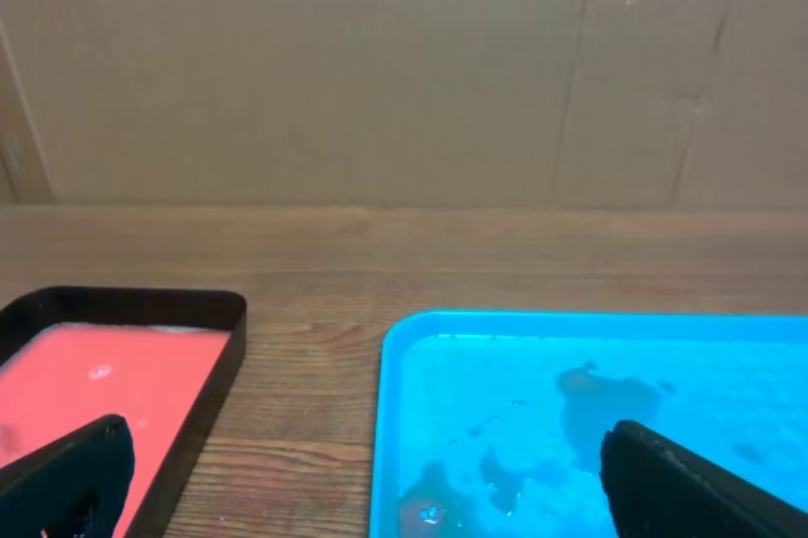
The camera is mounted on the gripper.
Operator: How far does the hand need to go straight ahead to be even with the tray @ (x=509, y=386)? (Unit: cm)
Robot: 19.3
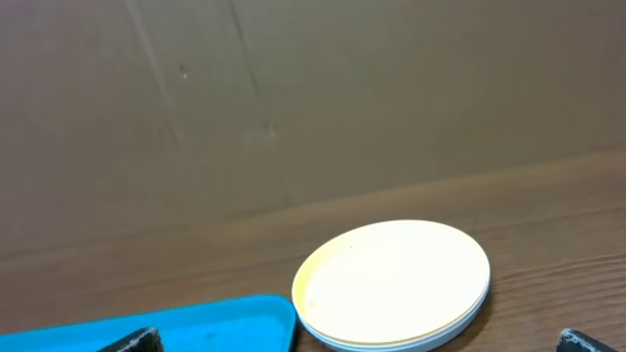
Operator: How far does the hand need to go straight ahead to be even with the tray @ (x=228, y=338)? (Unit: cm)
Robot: 22.6
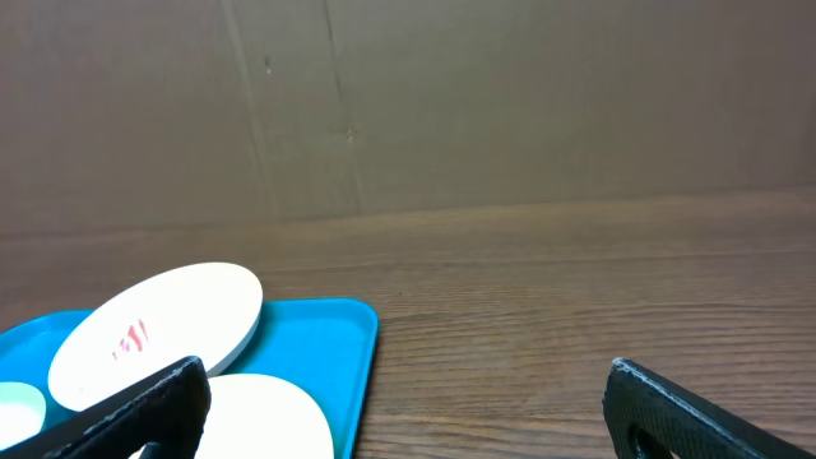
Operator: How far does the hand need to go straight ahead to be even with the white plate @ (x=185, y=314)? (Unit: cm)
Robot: 28.4
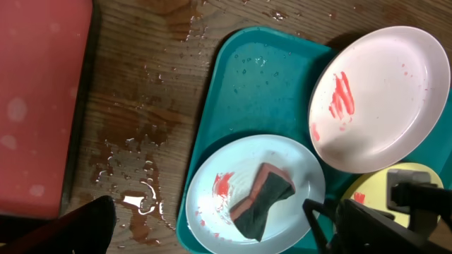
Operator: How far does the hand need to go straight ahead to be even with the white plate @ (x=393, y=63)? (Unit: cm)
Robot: 21.6
